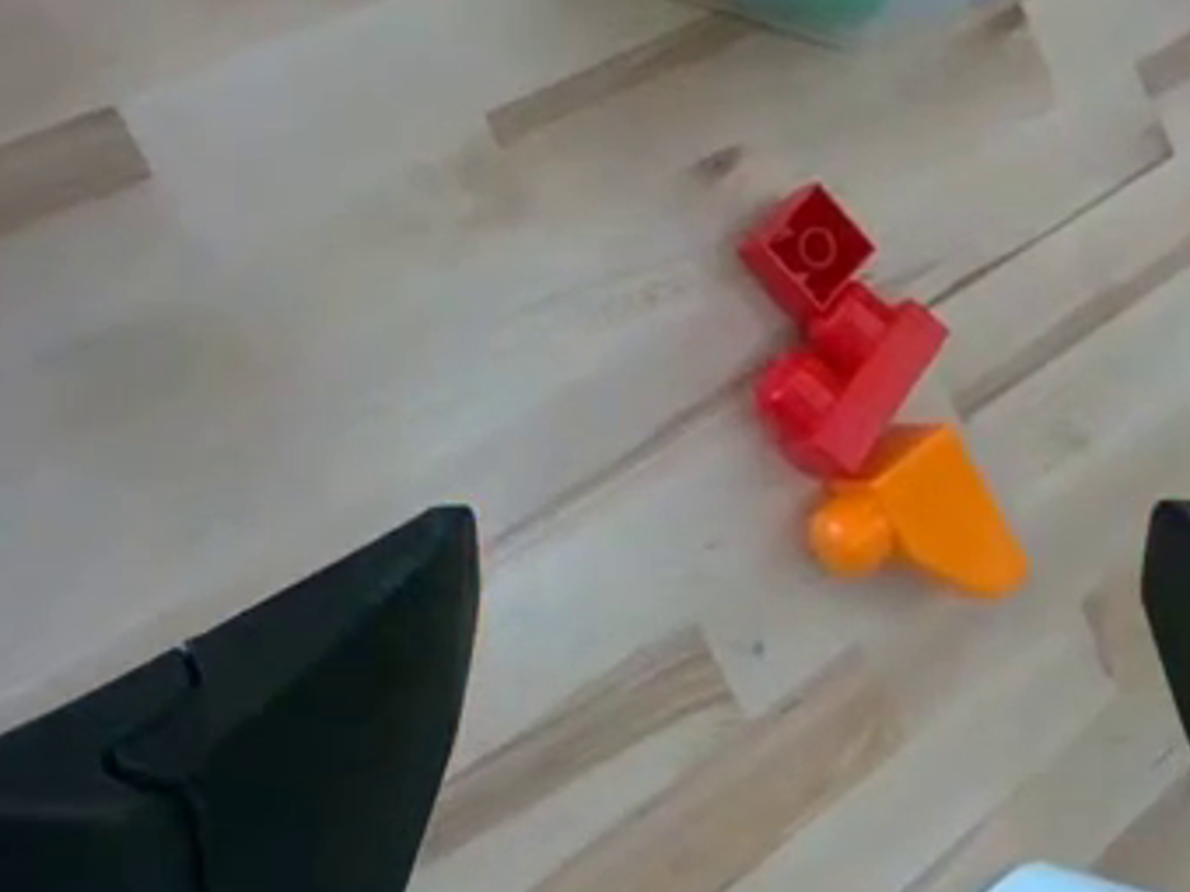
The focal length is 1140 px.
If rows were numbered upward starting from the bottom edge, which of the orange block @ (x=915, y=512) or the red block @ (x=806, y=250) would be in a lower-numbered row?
The orange block
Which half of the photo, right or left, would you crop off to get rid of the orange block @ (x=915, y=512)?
Right
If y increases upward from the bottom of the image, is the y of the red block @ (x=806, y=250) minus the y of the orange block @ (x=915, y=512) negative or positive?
Positive
